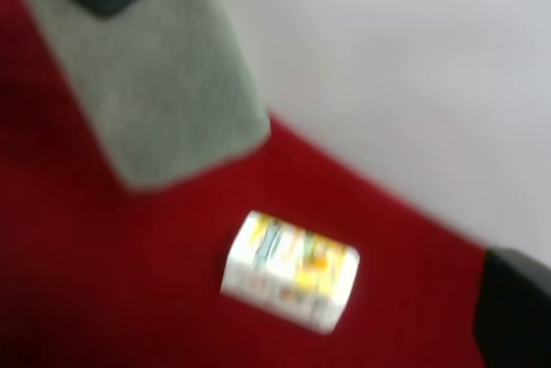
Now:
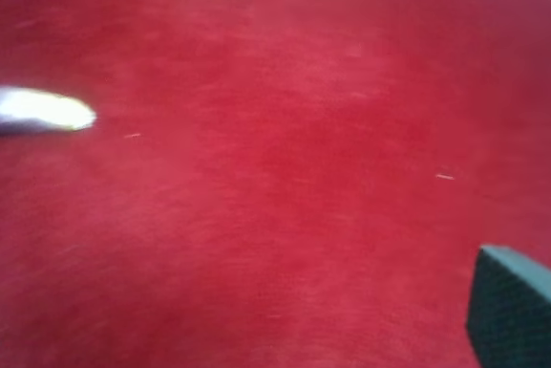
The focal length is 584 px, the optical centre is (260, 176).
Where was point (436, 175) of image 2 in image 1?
out of view
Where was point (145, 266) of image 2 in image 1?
out of view
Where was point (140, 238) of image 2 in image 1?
out of view
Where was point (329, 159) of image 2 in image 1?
out of view
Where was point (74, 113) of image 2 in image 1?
out of view
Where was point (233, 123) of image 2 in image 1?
out of view
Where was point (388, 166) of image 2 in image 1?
out of view
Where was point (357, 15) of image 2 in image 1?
out of view
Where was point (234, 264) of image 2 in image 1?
out of view
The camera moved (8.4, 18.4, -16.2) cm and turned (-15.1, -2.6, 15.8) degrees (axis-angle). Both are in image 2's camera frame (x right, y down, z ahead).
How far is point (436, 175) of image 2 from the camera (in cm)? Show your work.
In image 1: out of view, so can't triangulate
Estimated depth ≈ 43.2 cm
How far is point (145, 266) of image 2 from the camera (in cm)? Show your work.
In image 1: out of view, so can't triangulate
Estimated depth ≈ 39.3 cm
